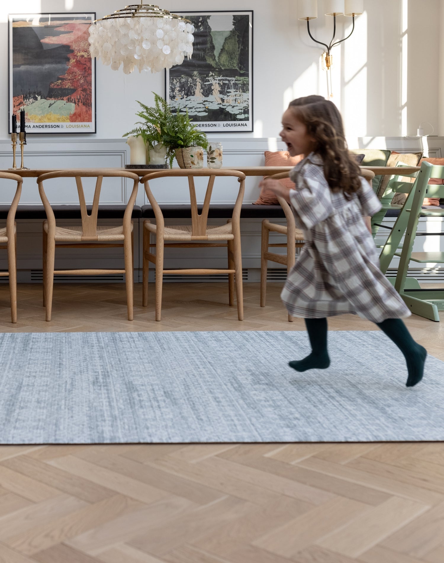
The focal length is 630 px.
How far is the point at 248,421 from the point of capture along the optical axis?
1.75 m

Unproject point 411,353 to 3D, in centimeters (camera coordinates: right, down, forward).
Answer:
(59, 23, 198)

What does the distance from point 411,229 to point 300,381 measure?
1557mm

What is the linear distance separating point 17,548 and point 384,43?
5.09 metres

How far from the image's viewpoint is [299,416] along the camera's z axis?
1.79 metres

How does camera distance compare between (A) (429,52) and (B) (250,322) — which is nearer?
(B) (250,322)

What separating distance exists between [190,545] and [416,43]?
5074mm

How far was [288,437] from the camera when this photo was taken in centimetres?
163

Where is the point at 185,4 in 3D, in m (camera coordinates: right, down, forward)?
(-0.30, -2.27, 5.19)

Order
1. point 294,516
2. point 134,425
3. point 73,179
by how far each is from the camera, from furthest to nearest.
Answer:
1. point 73,179
2. point 134,425
3. point 294,516

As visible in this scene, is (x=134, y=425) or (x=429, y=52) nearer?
(x=134, y=425)

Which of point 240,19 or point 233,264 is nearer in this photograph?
point 233,264

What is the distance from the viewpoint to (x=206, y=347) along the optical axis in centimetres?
263

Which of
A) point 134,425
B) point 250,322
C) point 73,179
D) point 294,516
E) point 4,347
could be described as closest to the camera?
point 294,516

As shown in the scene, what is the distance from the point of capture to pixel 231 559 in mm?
1087

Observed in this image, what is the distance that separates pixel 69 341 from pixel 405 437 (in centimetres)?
158

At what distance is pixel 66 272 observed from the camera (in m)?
3.07

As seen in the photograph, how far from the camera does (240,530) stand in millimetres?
1177

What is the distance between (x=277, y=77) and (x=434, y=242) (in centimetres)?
190

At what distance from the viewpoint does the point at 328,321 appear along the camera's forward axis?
128 inches

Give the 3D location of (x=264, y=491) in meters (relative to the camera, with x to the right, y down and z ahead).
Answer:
(0.09, 0.45, 1.34)

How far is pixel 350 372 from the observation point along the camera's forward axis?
2227mm

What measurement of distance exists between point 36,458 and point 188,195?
3.53 metres
